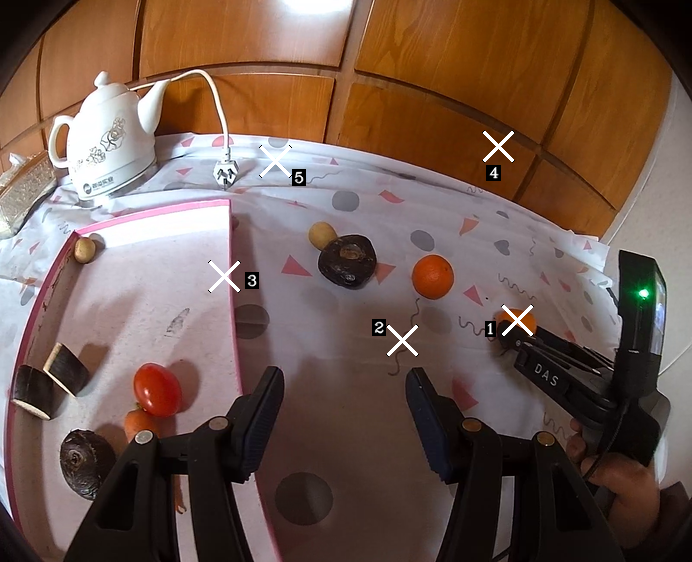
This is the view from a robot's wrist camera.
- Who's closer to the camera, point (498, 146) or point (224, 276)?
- point (224, 276)
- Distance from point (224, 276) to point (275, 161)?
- 25.3cm
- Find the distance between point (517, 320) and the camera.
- 20.6cm
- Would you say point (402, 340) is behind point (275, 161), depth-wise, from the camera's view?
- no
